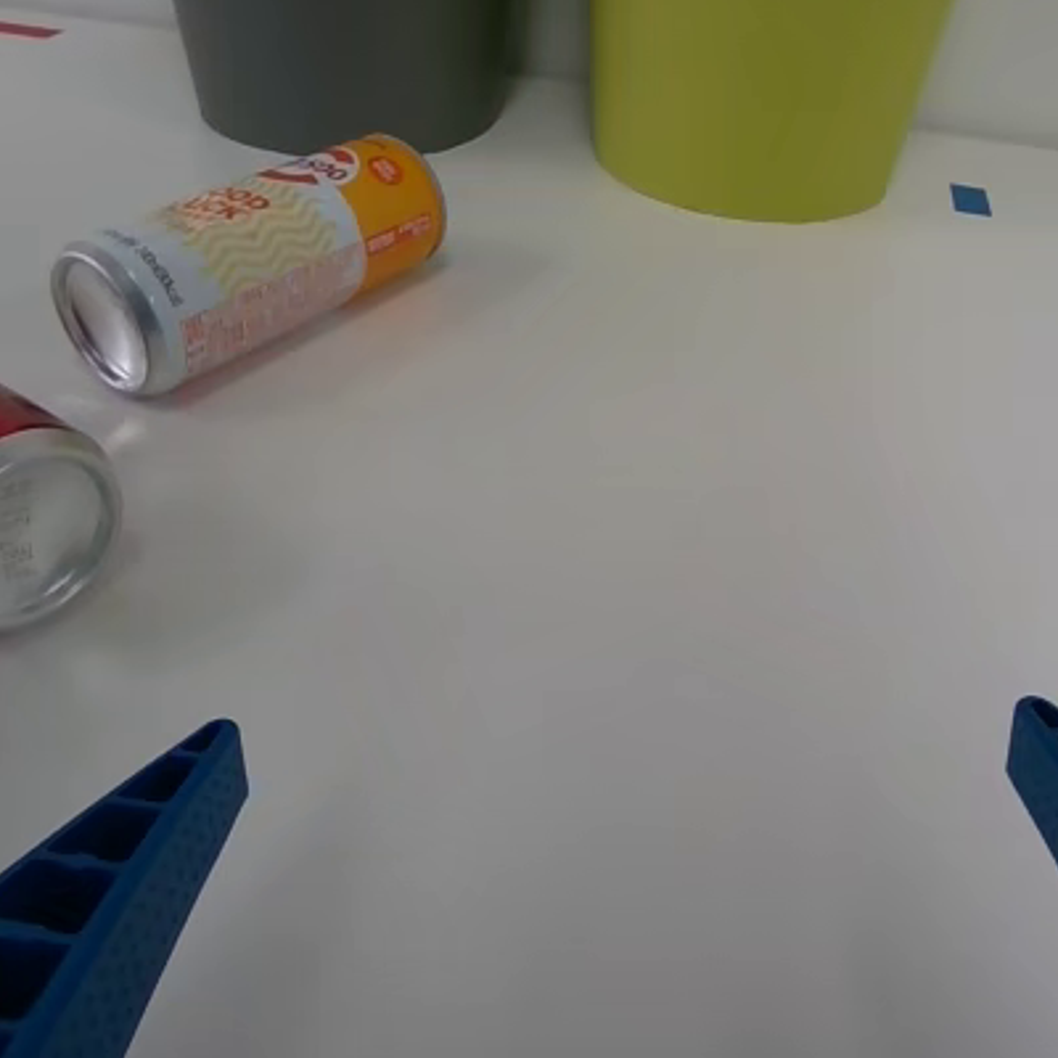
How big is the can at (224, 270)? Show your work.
True size ≈ 13.8 cm
Endpoints: (72, 338), (432, 178)
Size in the image = sqrt((432 - 72)^2 + (338 - 178)^2) = 394 px
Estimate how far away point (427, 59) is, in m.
0.501
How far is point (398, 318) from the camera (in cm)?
39.2
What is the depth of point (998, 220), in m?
0.525
